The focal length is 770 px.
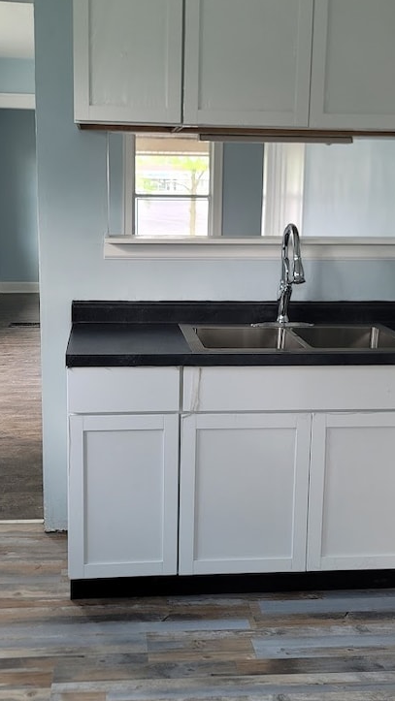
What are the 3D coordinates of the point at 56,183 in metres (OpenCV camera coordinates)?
(-0.52, -0.62, 2.84)

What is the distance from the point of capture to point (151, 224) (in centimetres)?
628

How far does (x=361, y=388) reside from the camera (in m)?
2.55

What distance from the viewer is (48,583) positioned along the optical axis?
2.73 meters

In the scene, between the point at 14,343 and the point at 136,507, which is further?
the point at 14,343

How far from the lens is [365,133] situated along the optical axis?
2837 millimetres

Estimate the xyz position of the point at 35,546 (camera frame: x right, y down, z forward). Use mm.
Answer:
(-623, 751, 3005)

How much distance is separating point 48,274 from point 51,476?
2.62 ft

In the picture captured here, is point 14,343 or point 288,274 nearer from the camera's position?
point 288,274

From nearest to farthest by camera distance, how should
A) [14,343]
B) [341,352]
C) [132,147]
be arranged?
[341,352] < [132,147] < [14,343]

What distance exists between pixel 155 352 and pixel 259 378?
347mm

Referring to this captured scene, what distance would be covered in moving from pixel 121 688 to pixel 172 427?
770 mm

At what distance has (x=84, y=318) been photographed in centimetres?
295

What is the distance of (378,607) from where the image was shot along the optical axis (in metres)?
2.64

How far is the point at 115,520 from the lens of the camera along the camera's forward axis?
2.55m

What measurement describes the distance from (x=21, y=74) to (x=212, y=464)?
16.7ft

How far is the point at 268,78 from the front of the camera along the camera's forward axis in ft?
8.48

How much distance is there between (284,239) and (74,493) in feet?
3.86

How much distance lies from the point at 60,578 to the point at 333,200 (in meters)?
3.41

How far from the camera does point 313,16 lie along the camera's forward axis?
2.55 meters

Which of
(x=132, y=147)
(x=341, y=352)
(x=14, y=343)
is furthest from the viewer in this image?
(x=14, y=343)

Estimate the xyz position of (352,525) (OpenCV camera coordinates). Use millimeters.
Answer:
(527, 592, 2652)
